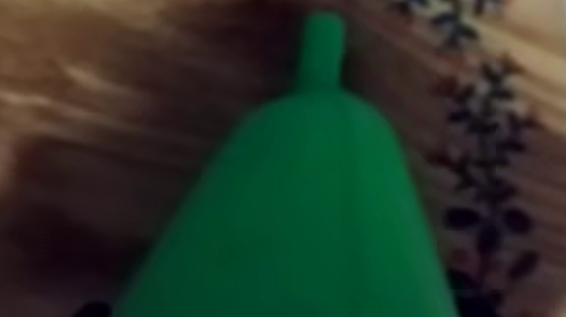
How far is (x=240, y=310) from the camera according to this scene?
91mm

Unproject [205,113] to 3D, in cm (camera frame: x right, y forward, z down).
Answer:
(-1.4, 13.1, -0.8)

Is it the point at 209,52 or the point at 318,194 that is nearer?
the point at 318,194

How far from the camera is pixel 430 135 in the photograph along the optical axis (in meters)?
0.130

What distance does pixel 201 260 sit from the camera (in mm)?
96

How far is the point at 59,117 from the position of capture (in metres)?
0.128

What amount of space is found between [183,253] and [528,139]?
7.0cm

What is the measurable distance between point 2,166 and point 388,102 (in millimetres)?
74

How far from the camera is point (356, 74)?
127 mm

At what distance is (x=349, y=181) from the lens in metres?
0.098

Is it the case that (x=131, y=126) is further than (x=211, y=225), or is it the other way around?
(x=131, y=126)

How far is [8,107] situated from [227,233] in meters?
0.057

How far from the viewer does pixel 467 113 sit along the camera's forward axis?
0.420 ft

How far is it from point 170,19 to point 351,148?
4.4cm

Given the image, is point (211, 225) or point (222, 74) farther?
point (222, 74)

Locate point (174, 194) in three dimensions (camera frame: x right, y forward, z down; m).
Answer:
(-0.021, 0.136, 0.007)

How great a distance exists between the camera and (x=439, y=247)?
0.448ft

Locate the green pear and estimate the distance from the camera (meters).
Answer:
[288, 316], 0.090 meters
